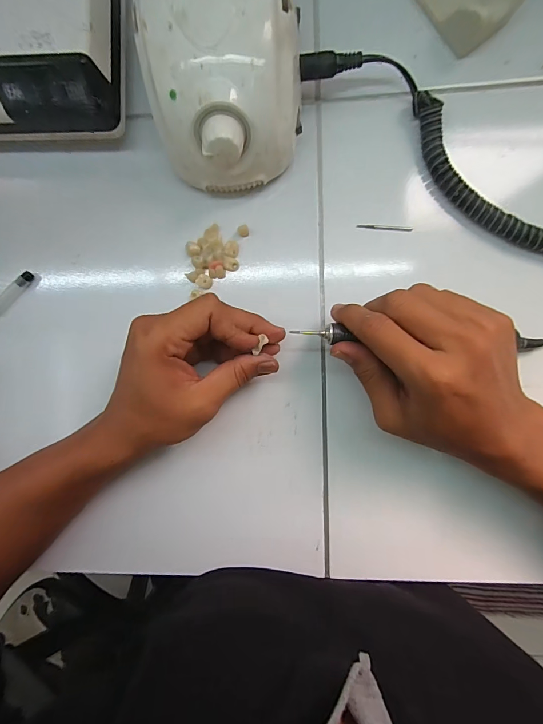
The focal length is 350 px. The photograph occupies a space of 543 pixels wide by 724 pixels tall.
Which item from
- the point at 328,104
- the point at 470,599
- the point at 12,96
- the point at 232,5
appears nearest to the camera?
the point at 232,5

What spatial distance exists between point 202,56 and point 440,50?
192mm

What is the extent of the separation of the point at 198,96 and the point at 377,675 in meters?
0.36

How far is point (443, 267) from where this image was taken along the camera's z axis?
0.29 m

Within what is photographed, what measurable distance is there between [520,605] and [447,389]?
1.34m

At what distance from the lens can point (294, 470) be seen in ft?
1.01

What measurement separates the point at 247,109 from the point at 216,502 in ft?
1.00

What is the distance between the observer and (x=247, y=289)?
11.74 inches

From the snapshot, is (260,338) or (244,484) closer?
(260,338)

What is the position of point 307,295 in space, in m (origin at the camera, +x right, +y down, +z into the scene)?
(0.031, -0.056, 0.297)

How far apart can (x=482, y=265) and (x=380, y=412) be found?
5.91 inches

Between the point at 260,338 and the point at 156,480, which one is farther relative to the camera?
the point at 156,480

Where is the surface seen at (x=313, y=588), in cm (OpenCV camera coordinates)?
(3.1, 16.7, 25.9)

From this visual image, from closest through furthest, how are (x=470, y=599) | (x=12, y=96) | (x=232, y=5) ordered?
(x=232, y=5) → (x=12, y=96) → (x=470, y=599)

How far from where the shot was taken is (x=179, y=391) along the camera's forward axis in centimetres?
23.9

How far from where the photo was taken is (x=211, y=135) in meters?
0.23

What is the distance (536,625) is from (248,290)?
1.42m

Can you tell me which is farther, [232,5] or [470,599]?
[470,599]

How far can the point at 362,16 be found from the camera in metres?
0.28

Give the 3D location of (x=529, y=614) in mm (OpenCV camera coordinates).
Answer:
(794, 776, 1078)

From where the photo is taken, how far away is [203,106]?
225 millimetres

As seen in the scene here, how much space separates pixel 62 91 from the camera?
0.24 metres

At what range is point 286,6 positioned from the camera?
22.5 cm
